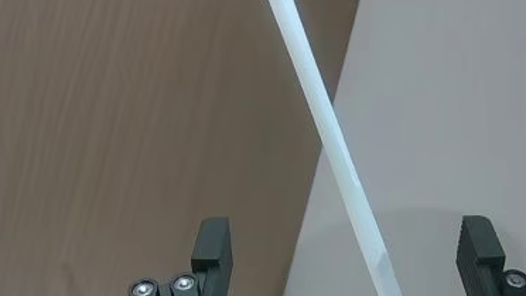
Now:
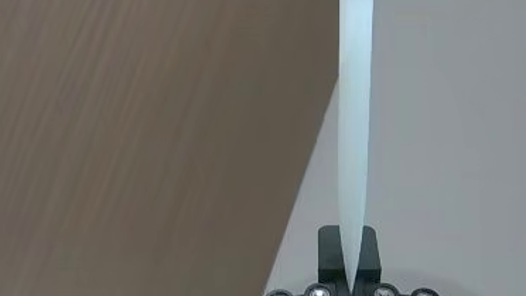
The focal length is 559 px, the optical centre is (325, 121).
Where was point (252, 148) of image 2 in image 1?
[272, 103]
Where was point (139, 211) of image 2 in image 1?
[169, 172]
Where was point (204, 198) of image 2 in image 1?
[231, 155]
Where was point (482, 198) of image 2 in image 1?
[503, 133]
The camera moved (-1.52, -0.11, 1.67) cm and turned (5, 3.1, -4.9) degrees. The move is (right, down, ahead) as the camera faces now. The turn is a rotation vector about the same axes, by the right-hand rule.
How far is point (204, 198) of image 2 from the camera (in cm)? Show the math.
Same point in image 1: (231, 155)
Lens distortion: small
Corrected for the turn = (231, 155) rotated by (-5, -3.1, 4.9) degrees = (194, 195)
Shift in x = 194 − 204 = -10 px
Pixels from centre = 194 − 325 = -131 px
Depth = (focal length × move right − pixels from centre × move ahead) / shift = (559 × (-1.52) − (-131) × 1.67) / (-10) = (-849.68 − (-218.77)) / (-10) = -630.91 / (-10) = 63.1 cm
